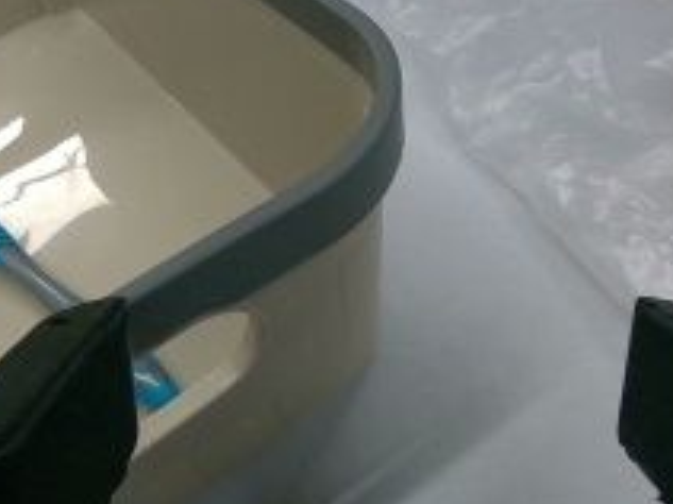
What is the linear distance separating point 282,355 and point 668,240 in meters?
0.130

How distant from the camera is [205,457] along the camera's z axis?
165mm

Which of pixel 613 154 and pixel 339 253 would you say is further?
pixel 613 154

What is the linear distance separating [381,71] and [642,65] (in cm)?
16.7

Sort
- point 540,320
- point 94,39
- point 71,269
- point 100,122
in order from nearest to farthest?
point 540,320, point 71,269, point 100,122, point 94,39

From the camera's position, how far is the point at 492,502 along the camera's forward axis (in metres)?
0.171

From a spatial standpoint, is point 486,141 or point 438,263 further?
point 486,141

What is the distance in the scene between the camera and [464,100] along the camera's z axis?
0.261m

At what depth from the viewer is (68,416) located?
0.074 m

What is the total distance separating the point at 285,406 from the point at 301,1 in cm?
9.8

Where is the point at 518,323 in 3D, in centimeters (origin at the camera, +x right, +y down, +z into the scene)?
(5.3, 2.1, 20.2)

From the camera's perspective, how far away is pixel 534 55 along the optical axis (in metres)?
0.271

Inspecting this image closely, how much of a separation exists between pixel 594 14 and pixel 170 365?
21.4cm

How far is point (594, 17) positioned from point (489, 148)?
83 millimetres

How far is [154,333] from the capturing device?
112mm

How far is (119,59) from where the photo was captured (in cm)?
29.8

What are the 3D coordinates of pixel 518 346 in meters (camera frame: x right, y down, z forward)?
(0.052, 0.027, 0.198)

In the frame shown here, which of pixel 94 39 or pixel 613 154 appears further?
pixel 94 39

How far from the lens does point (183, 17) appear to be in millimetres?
223

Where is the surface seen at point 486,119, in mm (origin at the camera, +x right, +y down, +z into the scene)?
(54, -47, 254)

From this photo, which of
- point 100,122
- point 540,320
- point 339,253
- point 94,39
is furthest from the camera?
point 94,39

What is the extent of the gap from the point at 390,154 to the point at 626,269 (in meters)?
0.111

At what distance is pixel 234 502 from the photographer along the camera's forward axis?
6.98 inches
